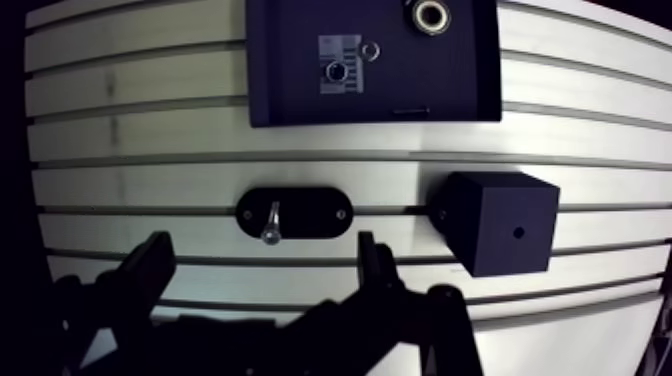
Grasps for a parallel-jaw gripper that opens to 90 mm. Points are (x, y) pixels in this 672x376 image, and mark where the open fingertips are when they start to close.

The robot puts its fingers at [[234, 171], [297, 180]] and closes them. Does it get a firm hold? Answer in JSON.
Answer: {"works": false, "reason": "misses"}

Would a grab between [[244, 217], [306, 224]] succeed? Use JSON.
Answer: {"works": true}

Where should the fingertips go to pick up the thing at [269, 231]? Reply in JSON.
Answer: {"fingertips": [[261, 255], [263, 182]]}

